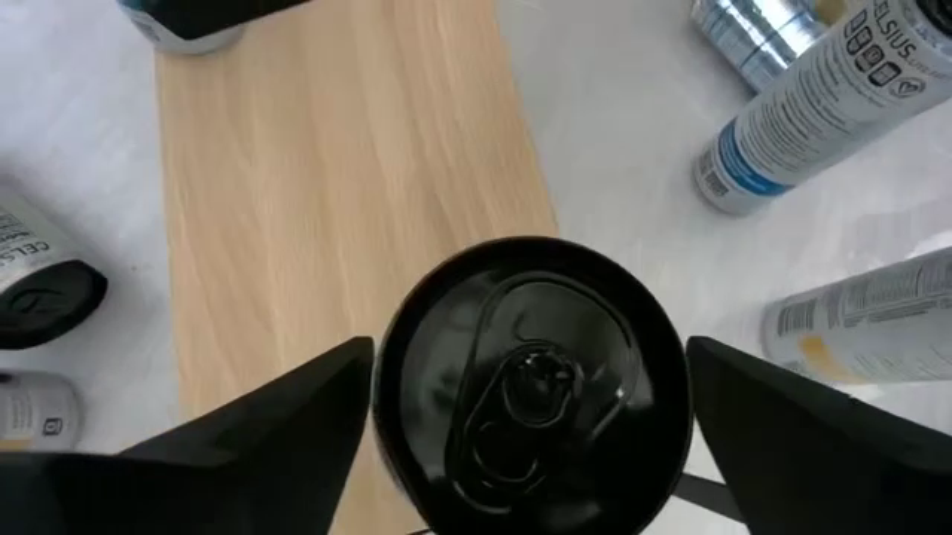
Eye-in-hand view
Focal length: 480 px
Distance from the claw tips to the can at (870, 76) is estimated at 20.4cm.
